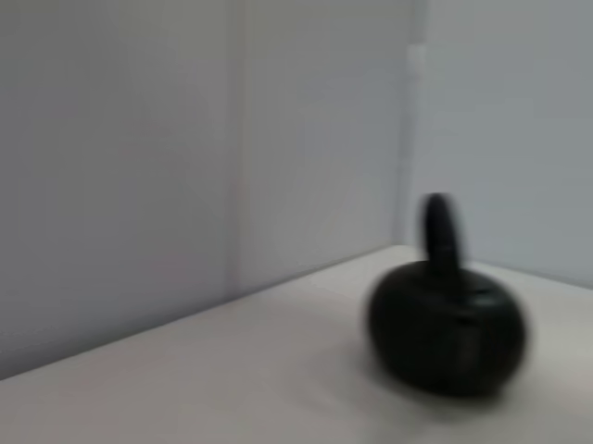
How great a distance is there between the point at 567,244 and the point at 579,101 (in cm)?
20.1

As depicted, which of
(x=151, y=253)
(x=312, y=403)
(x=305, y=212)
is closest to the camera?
(x=312, y=403)

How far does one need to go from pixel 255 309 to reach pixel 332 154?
0.262m

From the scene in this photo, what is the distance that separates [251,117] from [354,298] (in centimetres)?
23.5

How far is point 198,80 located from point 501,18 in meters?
0.497

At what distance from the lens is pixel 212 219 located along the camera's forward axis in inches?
23.09

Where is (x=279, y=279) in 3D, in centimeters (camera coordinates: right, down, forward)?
(-1.3, 6.7, 68.2)

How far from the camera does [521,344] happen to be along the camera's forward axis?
0.452 meters

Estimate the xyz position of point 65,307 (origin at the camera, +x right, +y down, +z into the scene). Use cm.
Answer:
(-18.2, 6.8, 46.0)

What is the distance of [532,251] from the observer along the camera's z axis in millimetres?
845

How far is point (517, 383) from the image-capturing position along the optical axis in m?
0.482

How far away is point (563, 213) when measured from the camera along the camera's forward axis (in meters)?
0.809

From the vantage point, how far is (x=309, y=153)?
27.94 inches

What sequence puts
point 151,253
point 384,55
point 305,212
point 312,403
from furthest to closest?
1. point 384,55
2. point 305,212
3. point 151,253
4. point 312,403

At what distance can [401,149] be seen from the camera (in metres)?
0.907

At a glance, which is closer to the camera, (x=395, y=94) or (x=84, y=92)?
(x=84, y=92)

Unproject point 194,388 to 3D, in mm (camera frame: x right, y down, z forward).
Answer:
(-72, 123, 424)

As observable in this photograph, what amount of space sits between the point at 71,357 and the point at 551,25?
72.5 cm

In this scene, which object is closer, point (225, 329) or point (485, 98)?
point (225, 329)

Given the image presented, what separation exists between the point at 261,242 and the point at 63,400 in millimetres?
310

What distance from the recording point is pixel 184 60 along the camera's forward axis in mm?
527

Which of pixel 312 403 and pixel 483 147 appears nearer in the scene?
pixel 312 403

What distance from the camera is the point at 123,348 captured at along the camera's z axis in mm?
485
